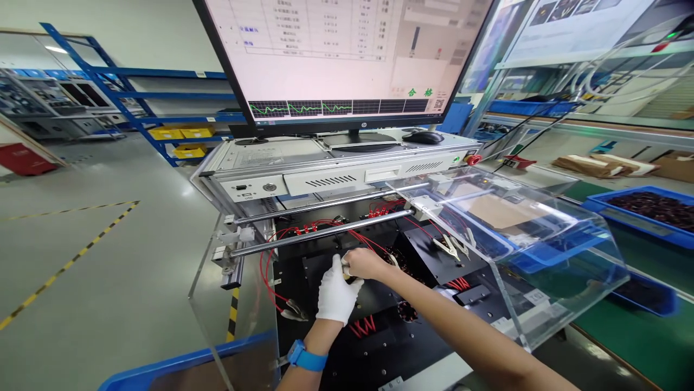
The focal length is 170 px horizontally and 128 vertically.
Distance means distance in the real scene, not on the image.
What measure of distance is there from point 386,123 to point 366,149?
0.121 meters

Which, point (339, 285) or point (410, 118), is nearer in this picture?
point (339, 285)

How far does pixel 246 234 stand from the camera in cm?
29.2

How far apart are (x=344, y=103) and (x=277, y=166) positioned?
23.4 cm

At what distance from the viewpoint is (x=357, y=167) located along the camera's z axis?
0.361 meters

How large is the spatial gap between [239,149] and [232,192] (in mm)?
173

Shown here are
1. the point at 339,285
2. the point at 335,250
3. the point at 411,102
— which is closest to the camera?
the point at 339,285

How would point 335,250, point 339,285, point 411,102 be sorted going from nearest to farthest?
point 339,285
point 411,102
point 335,250

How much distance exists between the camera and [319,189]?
367 mm

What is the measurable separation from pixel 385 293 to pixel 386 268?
153 millimetres

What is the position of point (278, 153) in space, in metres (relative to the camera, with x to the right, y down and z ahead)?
(-0.163, -0.138, 0.387)

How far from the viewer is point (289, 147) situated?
428 millimetres

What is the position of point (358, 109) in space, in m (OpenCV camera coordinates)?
(0.019, -0.270, 0.387)

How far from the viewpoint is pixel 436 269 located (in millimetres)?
461

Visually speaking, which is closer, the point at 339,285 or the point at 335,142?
the point at 339,285

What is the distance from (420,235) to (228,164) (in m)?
0.544

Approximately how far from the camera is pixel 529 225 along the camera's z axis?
0.622m

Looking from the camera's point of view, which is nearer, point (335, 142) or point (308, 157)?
point (308, 157)

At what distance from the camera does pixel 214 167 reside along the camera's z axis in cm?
31.7

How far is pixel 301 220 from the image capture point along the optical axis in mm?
746

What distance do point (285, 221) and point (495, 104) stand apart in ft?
3.934

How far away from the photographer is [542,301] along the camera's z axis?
0.461 metres

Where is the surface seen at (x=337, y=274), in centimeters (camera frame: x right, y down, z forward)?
(-2.7, 20.6, 35.4)
